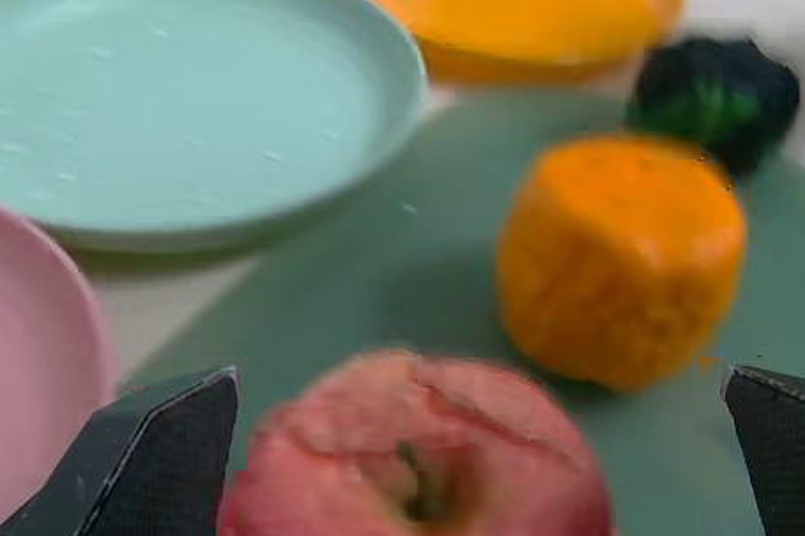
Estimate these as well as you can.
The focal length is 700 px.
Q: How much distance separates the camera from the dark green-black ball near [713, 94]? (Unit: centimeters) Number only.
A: 24
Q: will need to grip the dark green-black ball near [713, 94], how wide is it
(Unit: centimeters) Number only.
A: 6
